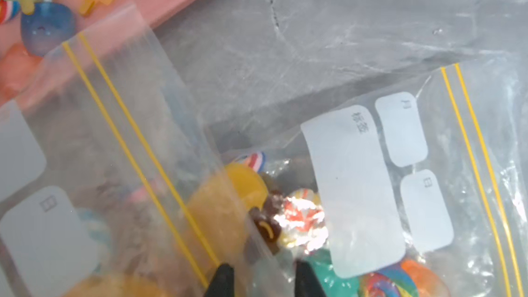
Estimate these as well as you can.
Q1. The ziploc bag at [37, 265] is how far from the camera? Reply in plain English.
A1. Along the camera's viewing axis, the ziploc bag at [37, 265] is 3.5 in out.

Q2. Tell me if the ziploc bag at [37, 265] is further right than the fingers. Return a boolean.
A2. False

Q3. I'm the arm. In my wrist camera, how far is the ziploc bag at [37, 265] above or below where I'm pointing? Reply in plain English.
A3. From the hand camera's perspective, the ziploc bag at [37, 265] is offset from the gripper centerline by 0.4 in up.

